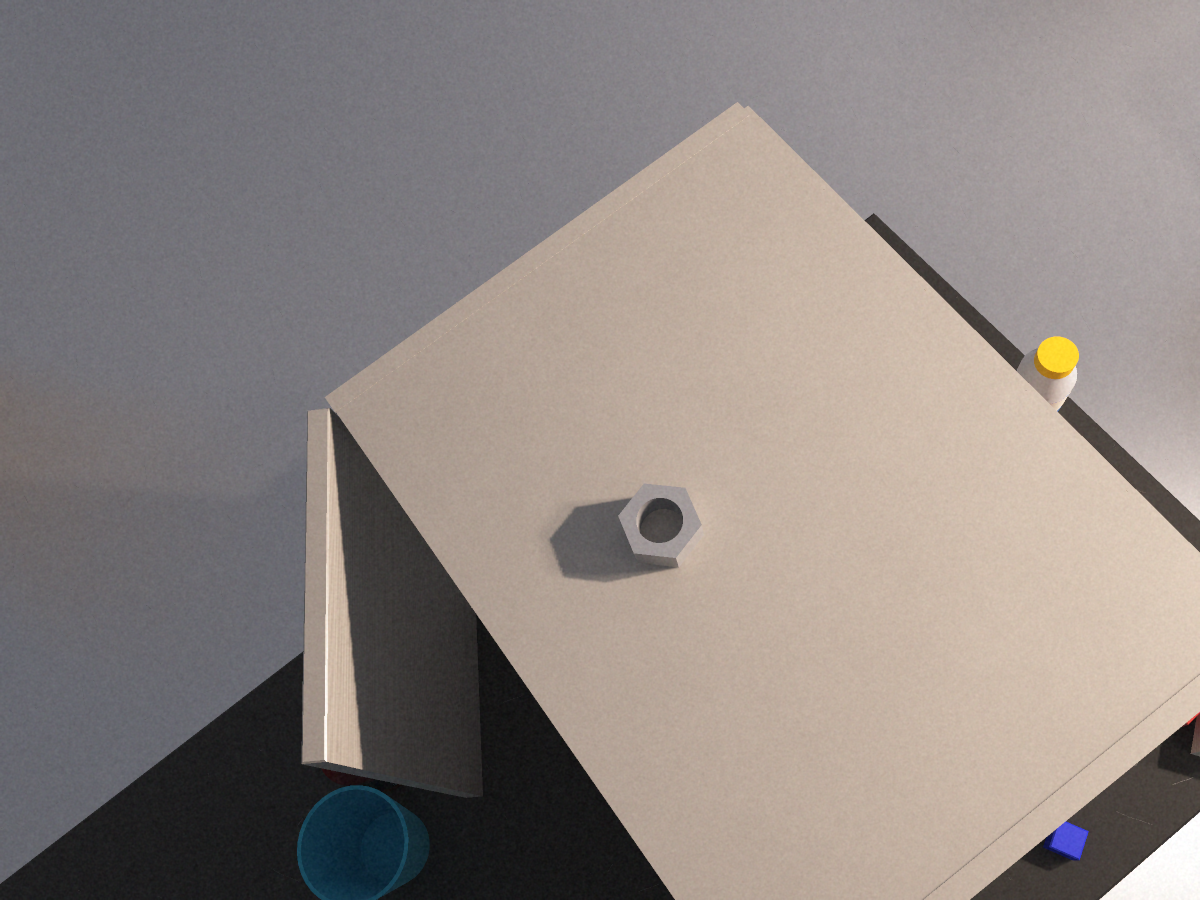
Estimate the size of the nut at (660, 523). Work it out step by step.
Real span ≈ 4.7 cm
Opposite edges: (644, 484), (679, 566)
Apparent span = √((679 - 644)² + (566 - 484)²) = 89 px
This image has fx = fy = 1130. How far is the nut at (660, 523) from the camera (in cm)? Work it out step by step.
Depth = focal length · real span / apparent span = 1130 · 4.7 / 89 = 59.7 cm
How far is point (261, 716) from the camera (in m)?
0.971
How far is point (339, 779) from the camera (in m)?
0.855
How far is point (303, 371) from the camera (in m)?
1.865
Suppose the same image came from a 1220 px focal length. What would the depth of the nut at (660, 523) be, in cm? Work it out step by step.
Depth = focal length · real span / apparent span = 1220 · 4.7 / 89 = 64.4 cm
